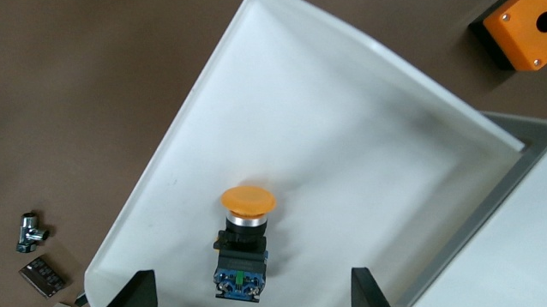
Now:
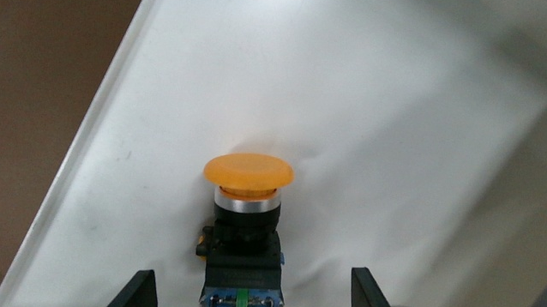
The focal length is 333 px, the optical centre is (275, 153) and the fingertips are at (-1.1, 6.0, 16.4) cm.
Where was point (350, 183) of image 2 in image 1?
[316, 207]
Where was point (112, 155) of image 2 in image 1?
[165, 181]
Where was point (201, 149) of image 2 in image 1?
[221, 181]
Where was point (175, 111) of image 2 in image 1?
[205, 157]
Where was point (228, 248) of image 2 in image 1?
[233, 245]
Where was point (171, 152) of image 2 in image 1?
[202, 181]
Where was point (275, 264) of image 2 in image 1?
[261, 258]
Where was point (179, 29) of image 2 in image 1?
[211, 107]
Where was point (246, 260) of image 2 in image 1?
[243, 254]
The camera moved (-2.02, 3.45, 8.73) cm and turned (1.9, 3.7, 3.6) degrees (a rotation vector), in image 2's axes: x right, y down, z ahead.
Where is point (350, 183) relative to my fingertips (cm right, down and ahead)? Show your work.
In image 1: (316, 207)
Lens distortion: small
Corrected for the turn = (316, 207) rotated by (-1.9, -3.7, -3.6) degrees = (298, 216)
Parallax in x = 298 - 350 = -52 px
Pixels from centre = 298 - 275 = 23 px
Depth = (focal length * move right - pixels from centre * move ahead) / parallax = (333 * (-2.02) - 23 * 8.73) / (-52) = (-672.66 - 200.79) / (-52) = -873.45 / (-52) = 16.8 cm
Right of the camera = (x - centre x) * depth / focal length = (350 - 275) * 16.8 / 333 = 3.8 cm
Down from the camera = (y - centre y) * depth / focal length = (183 - 153) * 16.8 / 333 = 1.5 cm
Offset = (right, down, depth) - fingertips = (3.8, 1.5, 16.8) - (-1.1, 6.0, 16.4) = (4.9, -4.5, 0.4) cm
Is that point where the fingertips would close? no
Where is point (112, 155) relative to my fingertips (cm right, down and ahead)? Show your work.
In image 1: (165, 181)
Lens distortion: small
Corrected for the turn = (165, 181) rotated by (-1.9, -3.7, -3.6) degrees = (143, 201)
Parallax in y = 201 - 155 = 46 px
Pixels from centre = 201 - 153 = 48 px
Depth = (focal length * move down - pixels from centre * move ahead) / parallax = (333 * 3.45 - 48 * 8.73) / 46 = (1148.85 - 419.04) / 46 = 729.81 / 46 = 15.9 cm
Right of the camera = (x - centre x) * depth / focal length = (112 - 275) * 15.9 / 333 = -7.8 cm
Down from the camera = (y - centre y) * depth / focal length = (155 - 153) * 15.9 / 333 = 0.1 cm
Offset = (right, down, depth) - fingertips = (-7.8, 0.1, 15.9) - (-1.1, 6.0, 16.4) = (-6.7, -5.9, -0.5) cm
Is that point where the fingertips would close? no
